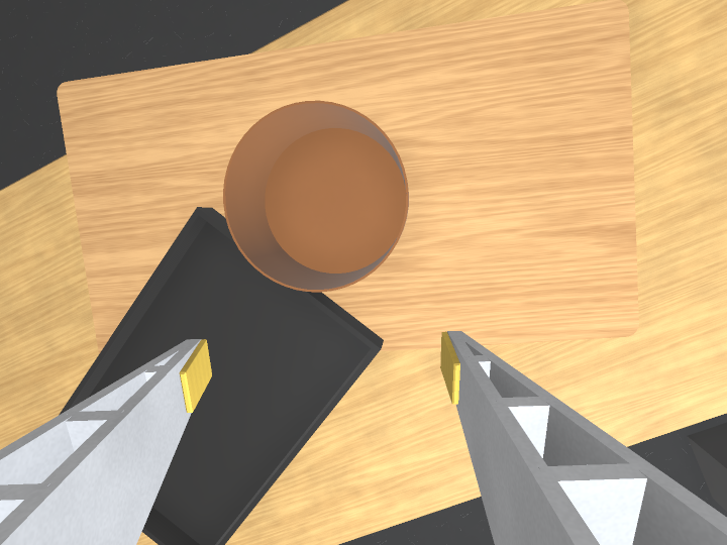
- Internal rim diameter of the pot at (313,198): 0.171 m
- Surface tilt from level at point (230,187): 88 degrees
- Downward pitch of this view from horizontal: 80 degrees
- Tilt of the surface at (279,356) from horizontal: 0 degrees
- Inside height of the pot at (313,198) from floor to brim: 0.104 m
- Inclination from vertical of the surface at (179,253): 2 degrees
